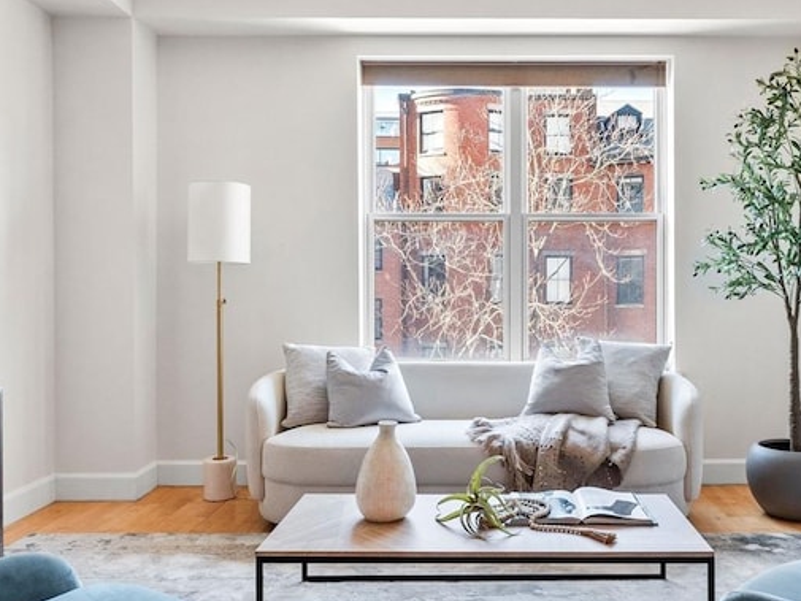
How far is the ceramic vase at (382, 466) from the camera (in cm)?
254.1
